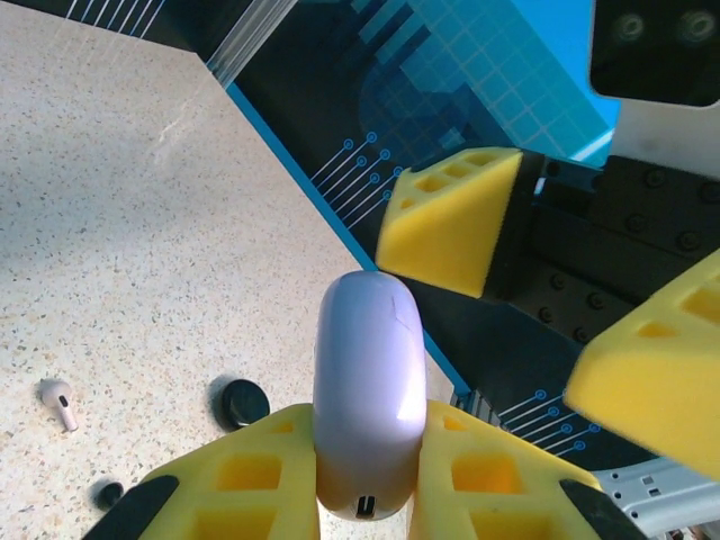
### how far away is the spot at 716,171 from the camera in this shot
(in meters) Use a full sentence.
The range from the camera to the spot at 716,171 is 0.124 m.

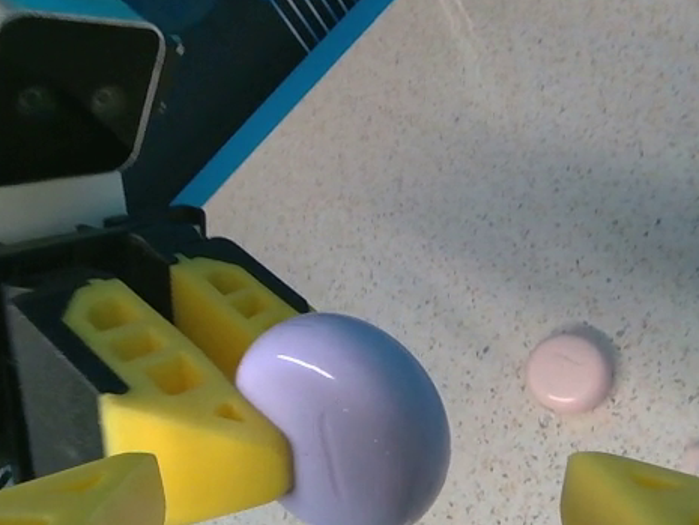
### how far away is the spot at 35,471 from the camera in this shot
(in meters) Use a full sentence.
The range from the camera to the spot at 35,471 is 0.140 m.

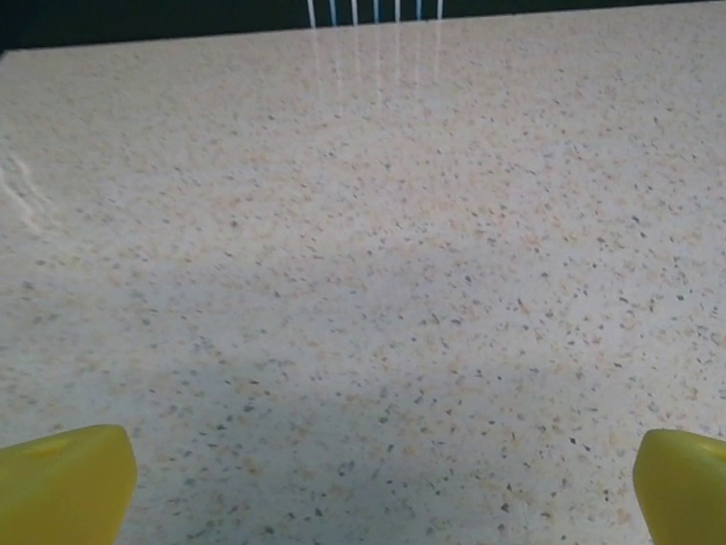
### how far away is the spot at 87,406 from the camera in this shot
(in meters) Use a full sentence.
The range from the camera to the spot at 87,406 is 0.208 m.

